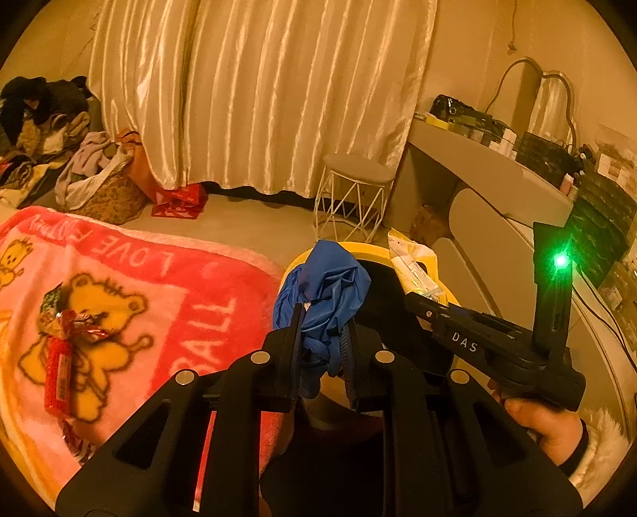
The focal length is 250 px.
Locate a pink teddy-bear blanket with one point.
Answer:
(131, 278)

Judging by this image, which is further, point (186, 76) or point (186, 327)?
point (186, 76)

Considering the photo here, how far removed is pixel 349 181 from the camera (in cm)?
128.9

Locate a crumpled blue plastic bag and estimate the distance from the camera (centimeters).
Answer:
(327, 289), 11.7 centimeters

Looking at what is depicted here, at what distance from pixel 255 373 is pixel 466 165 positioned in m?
0.856

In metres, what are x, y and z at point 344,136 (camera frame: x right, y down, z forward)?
(0.147, -0.651, 1.250)

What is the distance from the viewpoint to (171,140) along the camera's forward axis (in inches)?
42.58

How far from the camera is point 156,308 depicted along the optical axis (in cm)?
25.4

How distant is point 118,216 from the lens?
3.433 feet

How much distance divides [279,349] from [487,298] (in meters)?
0.658

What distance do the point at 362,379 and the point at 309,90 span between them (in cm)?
133.2

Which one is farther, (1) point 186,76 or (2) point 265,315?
(1) point 186,76

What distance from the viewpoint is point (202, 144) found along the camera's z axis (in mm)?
1212

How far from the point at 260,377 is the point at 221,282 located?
0.867 feet

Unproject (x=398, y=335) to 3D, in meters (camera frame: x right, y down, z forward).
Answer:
(0.113, 0.116, 0.320)

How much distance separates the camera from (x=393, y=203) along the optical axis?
146.7 centimetres

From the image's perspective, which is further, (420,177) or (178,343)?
(420,177)

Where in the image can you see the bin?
(295,263)

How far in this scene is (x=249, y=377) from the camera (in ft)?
0.219

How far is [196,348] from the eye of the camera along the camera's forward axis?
228 mm
